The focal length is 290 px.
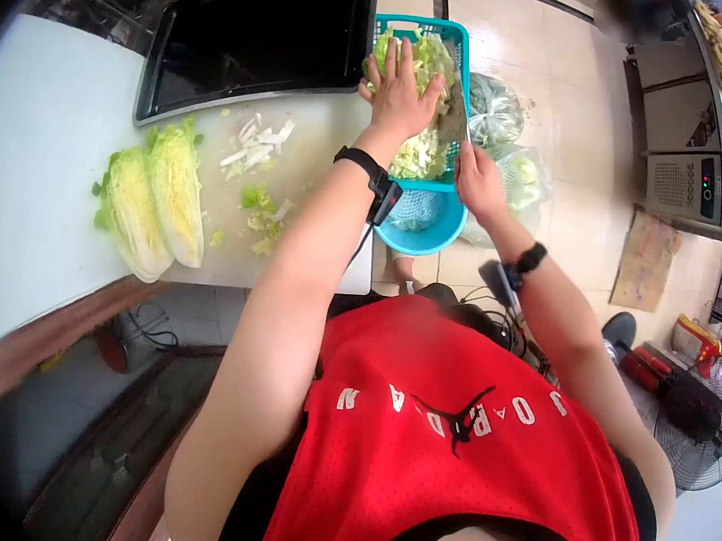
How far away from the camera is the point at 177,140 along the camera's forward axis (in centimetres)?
47.1

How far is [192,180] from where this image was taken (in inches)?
20.83

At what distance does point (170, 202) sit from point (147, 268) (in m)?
0.174

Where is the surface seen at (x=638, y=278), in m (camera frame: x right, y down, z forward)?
(1.775, 0.047, 1.241)

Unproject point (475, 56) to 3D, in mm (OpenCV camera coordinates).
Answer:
(577, -1141, 1149)

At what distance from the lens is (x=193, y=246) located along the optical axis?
0.518m

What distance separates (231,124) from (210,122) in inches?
2.25

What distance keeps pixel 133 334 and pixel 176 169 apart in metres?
2.034

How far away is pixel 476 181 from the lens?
0.382 m

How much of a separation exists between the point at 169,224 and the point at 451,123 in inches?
22.47

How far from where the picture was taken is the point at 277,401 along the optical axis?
0.672ft

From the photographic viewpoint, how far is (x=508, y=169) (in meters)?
1.012

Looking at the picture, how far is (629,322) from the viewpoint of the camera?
1.354 metres

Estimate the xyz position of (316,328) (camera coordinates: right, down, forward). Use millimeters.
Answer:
(-44, 57, 282)

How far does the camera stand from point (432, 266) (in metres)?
1.429

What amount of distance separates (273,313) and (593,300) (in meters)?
1.945

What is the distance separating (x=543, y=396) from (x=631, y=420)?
14.0cm

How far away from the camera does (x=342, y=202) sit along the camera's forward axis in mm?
330
